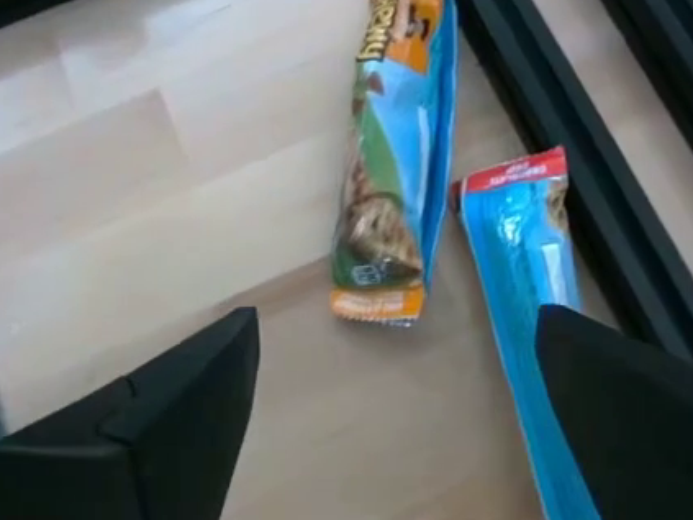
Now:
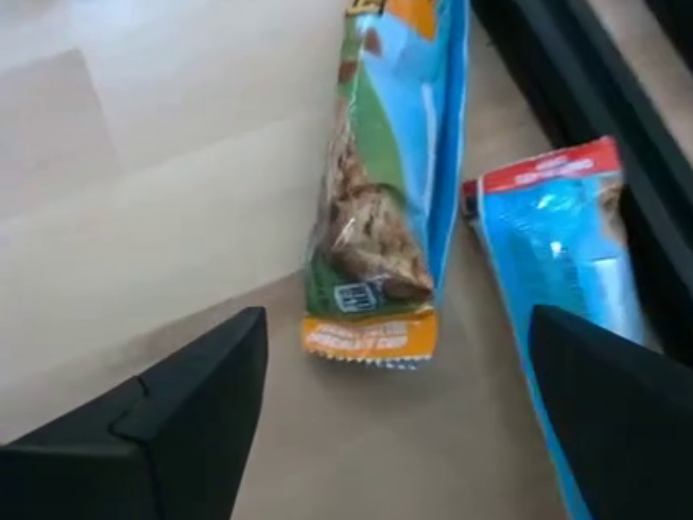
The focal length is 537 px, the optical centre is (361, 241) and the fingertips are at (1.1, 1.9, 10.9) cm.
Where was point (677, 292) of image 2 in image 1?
[612, 268]
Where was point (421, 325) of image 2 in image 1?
[413, 295]
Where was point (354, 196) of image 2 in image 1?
[364, 201]
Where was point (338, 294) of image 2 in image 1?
[355, 272]
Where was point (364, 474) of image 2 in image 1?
[374, 402]
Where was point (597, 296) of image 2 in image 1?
[543, 273]
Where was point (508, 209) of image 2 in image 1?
[483, 205]
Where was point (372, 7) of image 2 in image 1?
[375, 54]
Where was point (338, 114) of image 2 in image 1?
[351, 140]
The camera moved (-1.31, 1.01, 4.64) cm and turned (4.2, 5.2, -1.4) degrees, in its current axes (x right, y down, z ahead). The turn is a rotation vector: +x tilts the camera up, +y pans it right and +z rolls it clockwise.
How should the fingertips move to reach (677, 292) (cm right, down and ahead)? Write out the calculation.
Match in image 1: (612, 268)
Lens distortion: small
Corrected for the turn = (612, 268) rotated by (-4.2, -5.2, 1.4) degrees = (555, 311)
Disparity in x = 555 - 677 = -122 px
Pixels from centre = 555 - 361 = 194 px
Depth = (focal length · move right - pixels from centre · move ahead) / disparity = (537 · (-1.31) - 194 · 4.64) / (-122) = (-703.47 - 900.16) / (-122) = -1603.63 / (-122) = 13.1 cm
Right of the camera = (x - centre x) · depth / focal length = (677 - 361) · 13.1 / 537 = 7.7 cm
Down from the camera = (y - centre y) · depth / focal length = (292 - 241) · 13.1 / 537 = 1.2 cm
From the fingertips = (right, down, depth) - fingertips = (7.7, 1.2, 13.1) - (1.1, 1.9, 10.9) = (6.6, -0.7, 2.2) cm
Between the fingers? no
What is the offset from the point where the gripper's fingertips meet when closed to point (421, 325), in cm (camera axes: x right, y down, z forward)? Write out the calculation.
Match in image 1: (413, 295)
Lens distortion: small
Corrected for the turn = (413, 295) rotated by (-4.2, -5.2, 1.4) degrees = (363, 335)
Disparity in x = 363 - 421 = -58 px
Pixels from centre = 363 - 361 = 2 px
Depth = (focal length · move right - pixels from centre · move ahead) / disparity = (537 · (-1.31) - 2 · 4.64) / (-58) = (-703.47 - 9.28) / (-58) = -712.75 / (-58) = 12.3 cm
Right of the camera = (x - centre x) · depth / focal length = (421 - 361) · 12.3 / 537 = 1.4 cm
Down from the camera = (y - centre y) · depth / focal length = (325 - 241) · 12.3 / 537 = 1.9 cm
From the fingertips = (right, down, depth) - fingertips = (1.4, 1.9, 12.3) - (1.1, 1.9, 10.9) = (0.3, 0.0, 1.4) cm
Between the fingers? maybe
